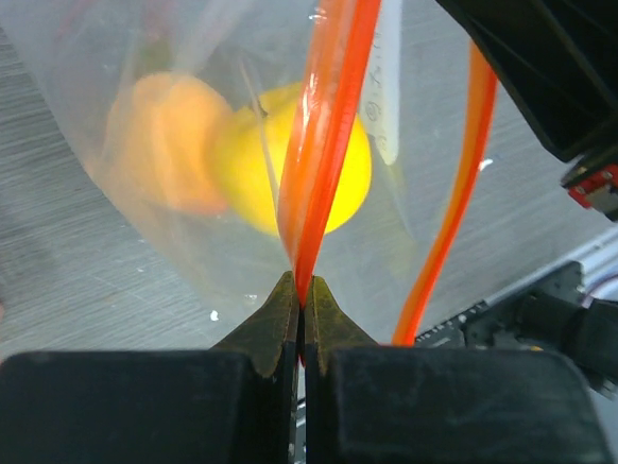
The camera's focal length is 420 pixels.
The spot at pixel 122,339 has a depth from the camera of 12.5 in.
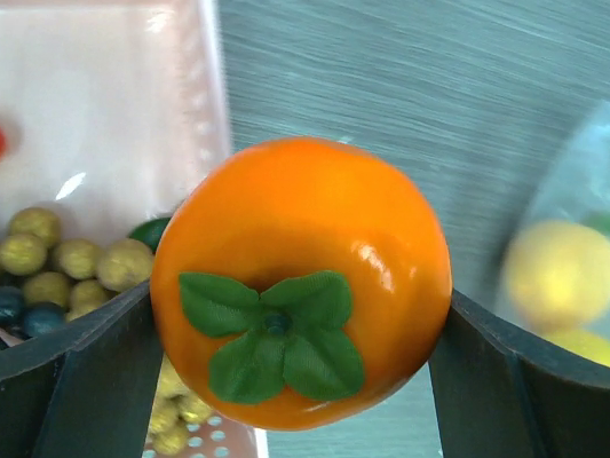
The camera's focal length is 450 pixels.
The spot at pixel 449,210 has a depth from the camera of 14.1 in.
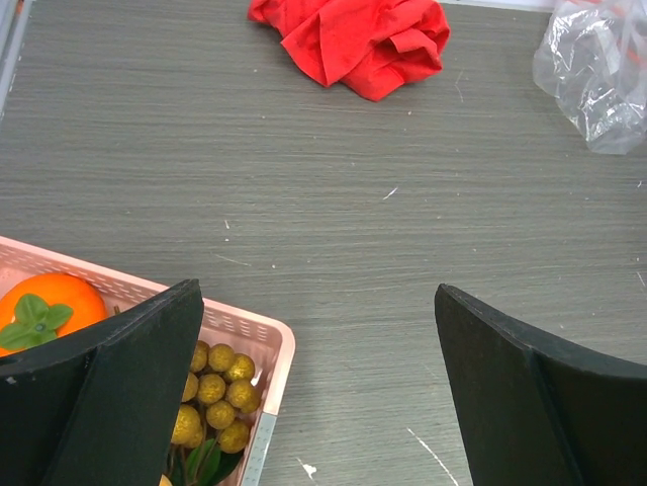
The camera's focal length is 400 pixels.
The spot at pixel 527,298 has a depth from the camera of 17.0 in.
